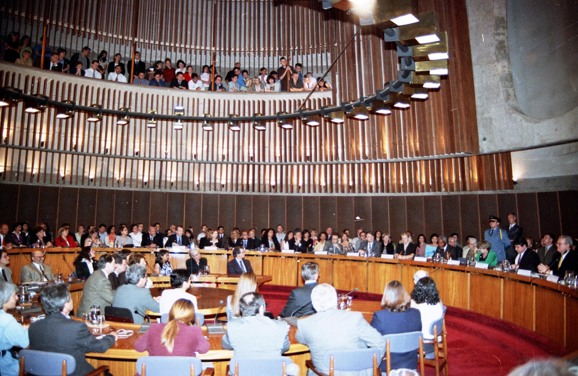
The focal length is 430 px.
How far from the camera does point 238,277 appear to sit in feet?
23.0

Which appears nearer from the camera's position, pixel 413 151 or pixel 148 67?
pixel 413 151

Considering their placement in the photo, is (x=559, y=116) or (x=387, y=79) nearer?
(x=559, y=116)

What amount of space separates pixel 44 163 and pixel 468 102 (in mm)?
10053

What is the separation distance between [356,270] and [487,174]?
3.37 meters

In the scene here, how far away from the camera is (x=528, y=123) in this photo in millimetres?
7992

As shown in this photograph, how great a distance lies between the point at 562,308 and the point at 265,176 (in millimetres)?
8360

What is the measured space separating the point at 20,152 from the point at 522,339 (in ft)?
36.4

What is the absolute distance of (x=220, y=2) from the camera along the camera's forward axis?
1308 cm

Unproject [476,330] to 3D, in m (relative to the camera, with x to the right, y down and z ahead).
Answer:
(2.58, 1.97, 5.95)

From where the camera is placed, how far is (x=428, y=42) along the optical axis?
4777mm

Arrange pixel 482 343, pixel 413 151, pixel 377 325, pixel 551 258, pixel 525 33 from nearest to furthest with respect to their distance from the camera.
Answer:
pixel 377 325 → pixel 482 343 → pixel 551 258 → pixel 525 33 → pixel 413 151

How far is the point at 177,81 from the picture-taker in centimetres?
1220

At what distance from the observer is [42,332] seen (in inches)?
114

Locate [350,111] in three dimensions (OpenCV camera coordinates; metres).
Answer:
(0.98, -1.22, 6.90)

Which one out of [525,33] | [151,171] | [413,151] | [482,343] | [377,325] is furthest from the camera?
[151,171]

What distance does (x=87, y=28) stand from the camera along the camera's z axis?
1197cm

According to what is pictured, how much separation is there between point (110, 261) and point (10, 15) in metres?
9.39

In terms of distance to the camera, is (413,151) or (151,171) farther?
(151,171)

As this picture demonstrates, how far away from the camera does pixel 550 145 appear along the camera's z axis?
7719mm

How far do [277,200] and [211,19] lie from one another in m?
5.95

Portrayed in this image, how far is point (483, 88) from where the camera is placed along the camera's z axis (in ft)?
28.6

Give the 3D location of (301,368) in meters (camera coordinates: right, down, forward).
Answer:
(0.11, 1.64, 3.93)
